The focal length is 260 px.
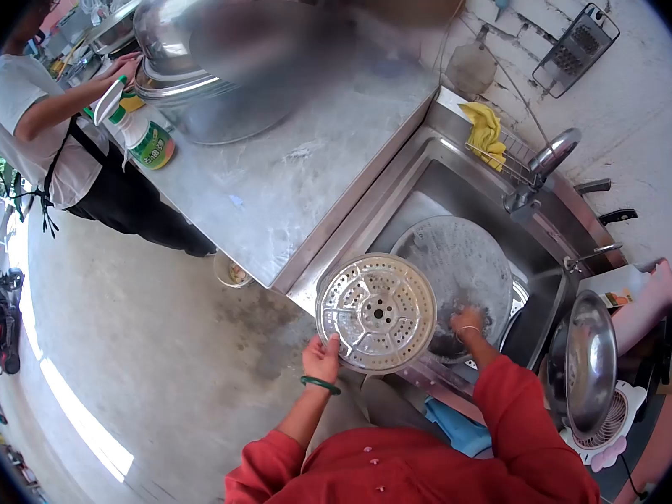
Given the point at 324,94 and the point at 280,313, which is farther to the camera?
the point at 280,313

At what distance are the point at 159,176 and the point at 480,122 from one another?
2.275 feet

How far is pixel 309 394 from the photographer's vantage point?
0.37 meters

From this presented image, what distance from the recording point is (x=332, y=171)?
1.318 feet

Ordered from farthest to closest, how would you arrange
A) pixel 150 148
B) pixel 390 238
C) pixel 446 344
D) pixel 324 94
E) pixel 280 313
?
pixel 280 313 > pixel 390 238 > pixel 446 344 > pixel 324 94 > pixel 150 148

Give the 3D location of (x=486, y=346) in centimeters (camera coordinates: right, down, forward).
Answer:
(30.5, 19.3, 43.5)

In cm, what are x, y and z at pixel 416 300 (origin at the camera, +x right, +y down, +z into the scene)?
(16.0, 9.6, 48.9)

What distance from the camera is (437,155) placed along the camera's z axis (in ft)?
1.93

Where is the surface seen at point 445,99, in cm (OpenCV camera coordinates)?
(26.3, -37.1, 50.5)

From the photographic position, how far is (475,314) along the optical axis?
558 mm

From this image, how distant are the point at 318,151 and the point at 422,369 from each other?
17.84 inches

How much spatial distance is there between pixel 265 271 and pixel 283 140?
0.23m

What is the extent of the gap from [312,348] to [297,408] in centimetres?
11.9

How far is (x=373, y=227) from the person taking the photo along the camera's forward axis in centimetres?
53.7

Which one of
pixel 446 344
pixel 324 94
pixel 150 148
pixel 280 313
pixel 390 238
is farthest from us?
pixel 280 313

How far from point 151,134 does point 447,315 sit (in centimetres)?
73.6

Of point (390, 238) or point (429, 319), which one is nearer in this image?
point (429, 319)

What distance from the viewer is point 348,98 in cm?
44.2

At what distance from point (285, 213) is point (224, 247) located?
0.354ft

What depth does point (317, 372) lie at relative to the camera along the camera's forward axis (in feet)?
1.32

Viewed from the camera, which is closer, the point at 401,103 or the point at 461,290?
the point at 401,103

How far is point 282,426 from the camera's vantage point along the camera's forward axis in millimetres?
338

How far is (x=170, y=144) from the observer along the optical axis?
1.233ft
